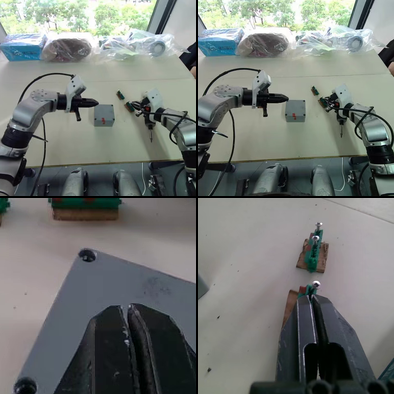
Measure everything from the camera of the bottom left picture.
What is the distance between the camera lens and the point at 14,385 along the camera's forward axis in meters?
0.139

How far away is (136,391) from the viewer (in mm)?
67

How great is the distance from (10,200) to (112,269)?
12.7cm

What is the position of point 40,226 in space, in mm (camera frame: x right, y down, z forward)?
(-38, -46, 264)

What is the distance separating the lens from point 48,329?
15.7 centimetres

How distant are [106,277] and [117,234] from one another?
0.314 ft

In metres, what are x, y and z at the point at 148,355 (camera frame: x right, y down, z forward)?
(0.009, 0.011, 0.073)

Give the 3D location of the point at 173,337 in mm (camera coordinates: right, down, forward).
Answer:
(14, 8, 76)

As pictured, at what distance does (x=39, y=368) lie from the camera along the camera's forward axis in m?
0.145

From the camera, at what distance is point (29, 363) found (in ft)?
0.479

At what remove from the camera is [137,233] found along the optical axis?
0.270m

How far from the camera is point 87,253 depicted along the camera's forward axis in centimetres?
18.6

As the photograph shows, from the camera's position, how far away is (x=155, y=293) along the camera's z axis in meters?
0.175

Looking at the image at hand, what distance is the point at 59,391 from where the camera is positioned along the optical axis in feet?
0.226

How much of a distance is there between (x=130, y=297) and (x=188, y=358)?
101 millimetres
